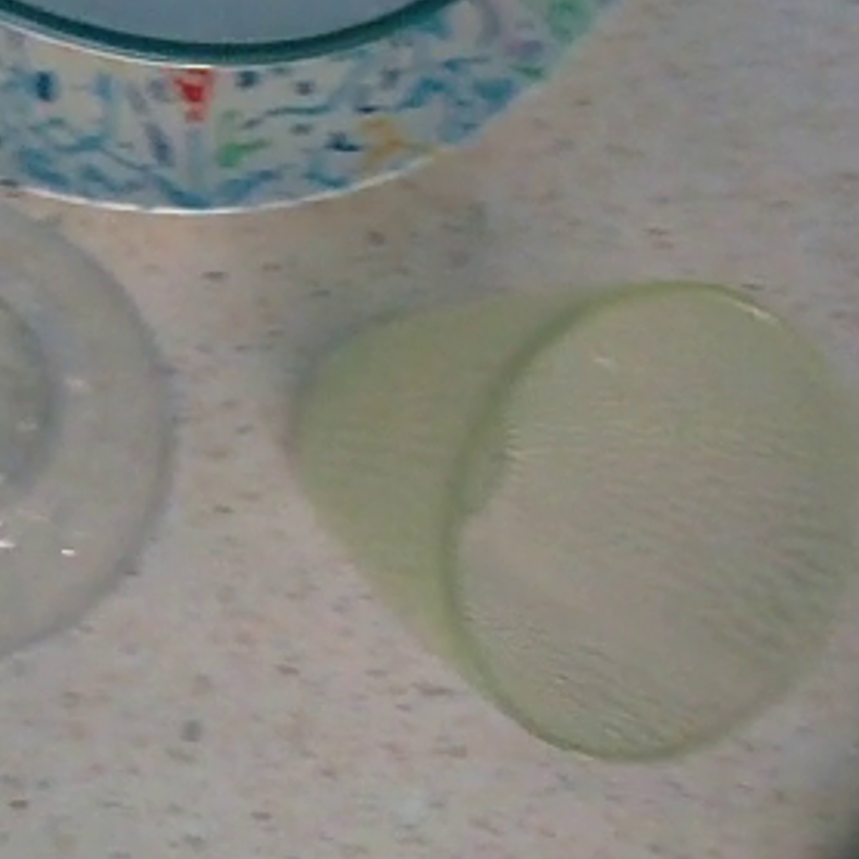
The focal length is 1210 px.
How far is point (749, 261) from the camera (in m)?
0.329
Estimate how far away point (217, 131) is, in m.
0.246
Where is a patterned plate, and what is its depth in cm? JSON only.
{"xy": [1, 100], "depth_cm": 22.8}
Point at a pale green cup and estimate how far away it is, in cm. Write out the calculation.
Location: (597, 492)
Opposite edges: (563, 292), (605, 756)
Size in the image = √((605 − 563)² + (756 − 292)²) = 466 px
Real size ≈ 7.4 cm
Depth = focal length × real size / size in the image = 1210 × 7.4 / 466 = 19.2 cm
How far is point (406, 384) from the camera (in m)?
0.212
